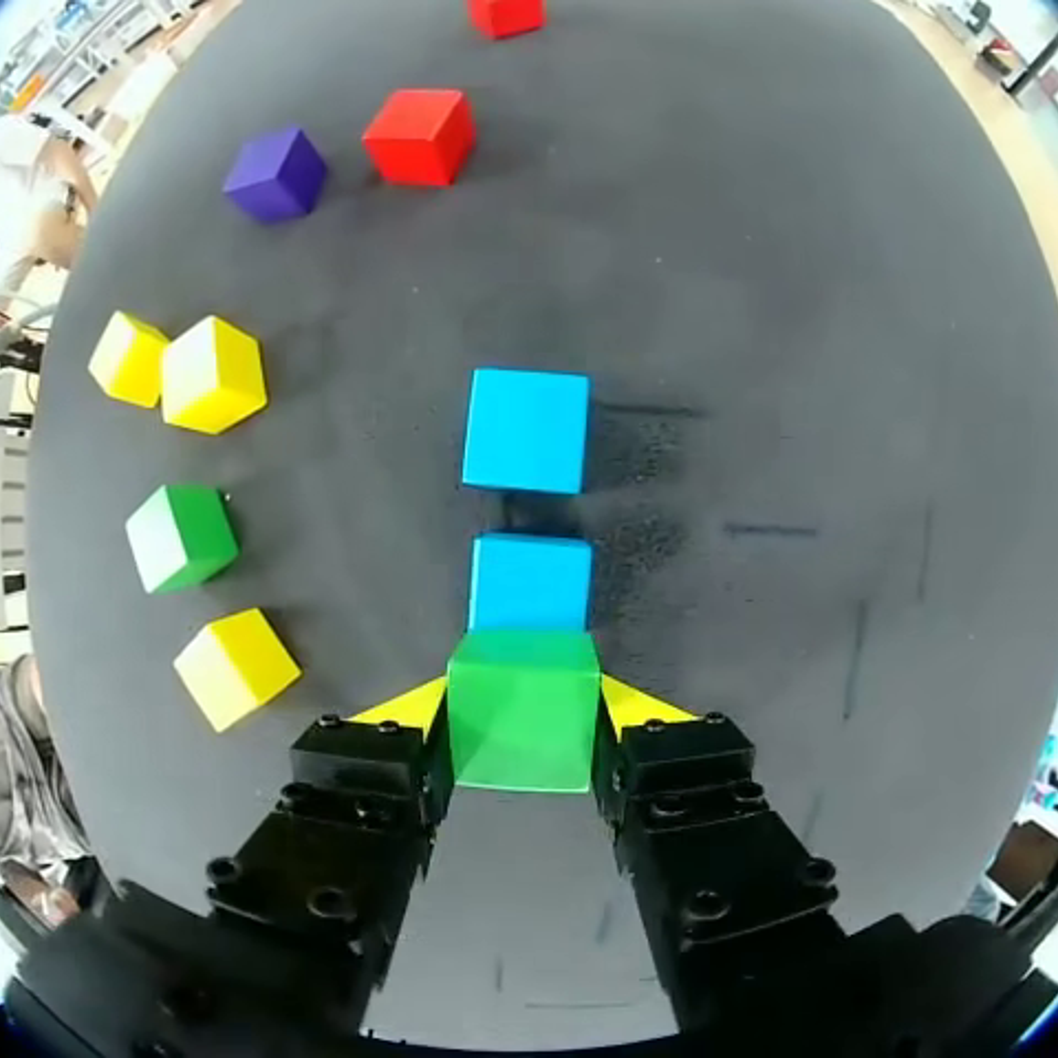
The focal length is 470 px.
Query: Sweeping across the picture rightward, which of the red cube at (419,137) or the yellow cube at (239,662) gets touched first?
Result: The yellow cube
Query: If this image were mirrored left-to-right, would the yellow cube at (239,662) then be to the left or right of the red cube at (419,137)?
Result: Right
